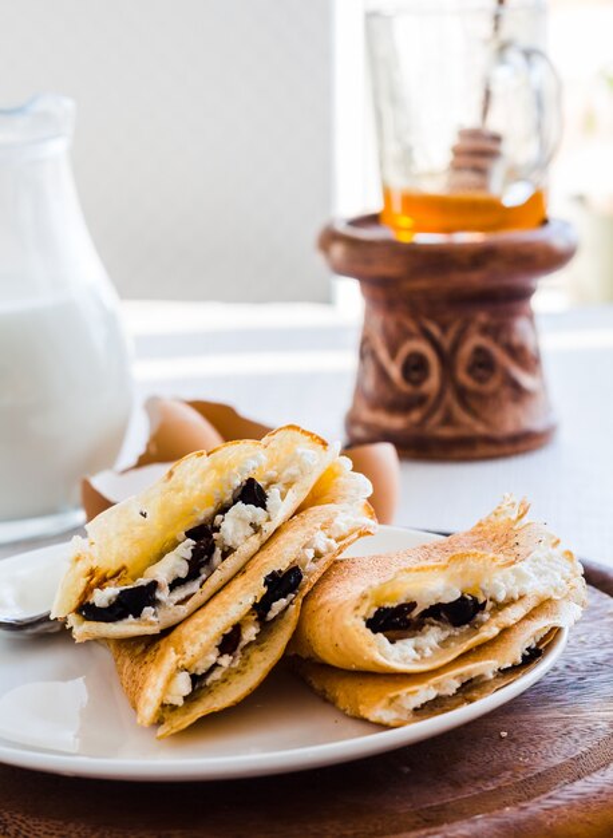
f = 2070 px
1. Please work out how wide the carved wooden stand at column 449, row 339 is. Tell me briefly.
Something like 0.109 m.
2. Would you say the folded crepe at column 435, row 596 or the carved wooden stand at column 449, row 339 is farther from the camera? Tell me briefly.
The more distant is the carved wooden stand.
